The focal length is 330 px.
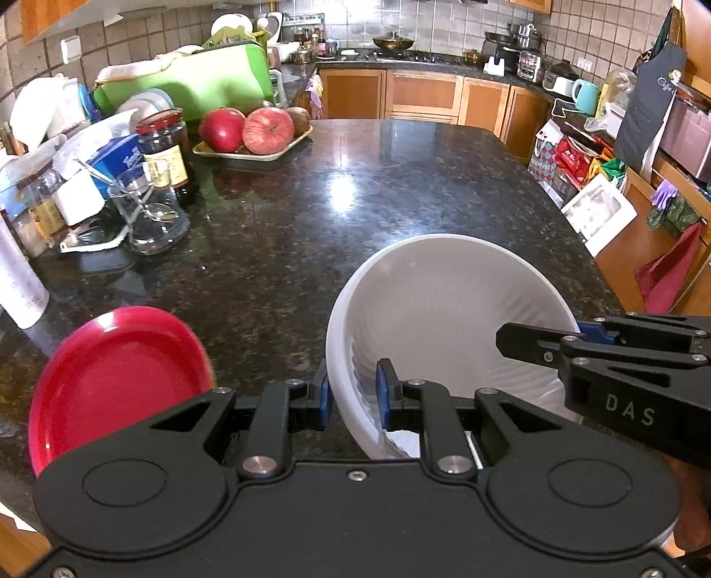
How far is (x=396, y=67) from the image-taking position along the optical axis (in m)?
2.043

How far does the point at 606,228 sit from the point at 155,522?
1684 mm

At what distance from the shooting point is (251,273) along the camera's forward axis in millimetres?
311

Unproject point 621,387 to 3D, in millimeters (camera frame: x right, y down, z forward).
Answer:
(85, 32, 79)

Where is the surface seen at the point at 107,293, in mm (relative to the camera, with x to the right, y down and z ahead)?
(-278, 5, 289)

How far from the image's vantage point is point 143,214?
0.316 m

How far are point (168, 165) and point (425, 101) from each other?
242.9cm

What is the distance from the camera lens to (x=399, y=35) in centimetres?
228.0

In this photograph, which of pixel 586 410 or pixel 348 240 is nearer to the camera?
pixel 586 410

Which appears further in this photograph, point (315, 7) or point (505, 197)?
point (315, 7)

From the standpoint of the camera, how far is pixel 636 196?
3.610 ft

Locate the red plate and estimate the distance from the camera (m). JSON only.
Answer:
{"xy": [115, 378], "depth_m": 0.211}

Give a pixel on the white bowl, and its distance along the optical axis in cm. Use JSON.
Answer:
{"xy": [449, 320], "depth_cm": 17.9}

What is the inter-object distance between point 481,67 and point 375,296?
3031mm

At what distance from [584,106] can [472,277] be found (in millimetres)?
2265

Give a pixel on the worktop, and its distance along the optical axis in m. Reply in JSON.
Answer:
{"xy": [311, 231], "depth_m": 0.354}

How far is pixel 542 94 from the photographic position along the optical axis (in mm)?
1823

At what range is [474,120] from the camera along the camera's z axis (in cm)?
234.2

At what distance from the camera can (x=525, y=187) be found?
17.49 inches

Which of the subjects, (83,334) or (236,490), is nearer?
(236,490)
